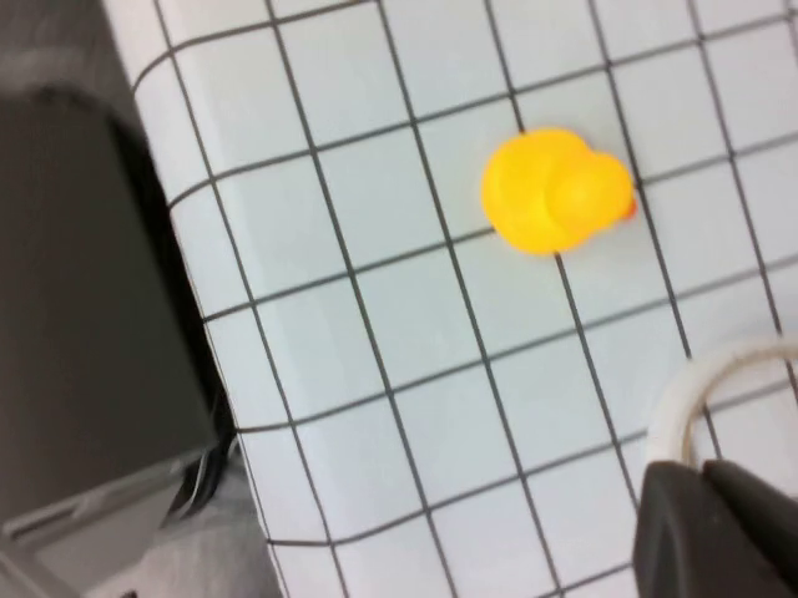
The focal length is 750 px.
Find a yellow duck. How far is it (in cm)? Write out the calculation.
Position in the image: (552, 192)
Edge pixels: (489, 219), (614, 157)
Size in the image = √((614 − 489)² + (219 − 157)²) = 140 px
True size ≈ 5.3 cm
Distance from the camera = focal length × true size ÷ size in the image = 750 × 5.3 ÷ 140 = 28.4 cm
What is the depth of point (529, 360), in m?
0.316
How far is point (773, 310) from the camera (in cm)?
32.7
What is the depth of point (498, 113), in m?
0.312
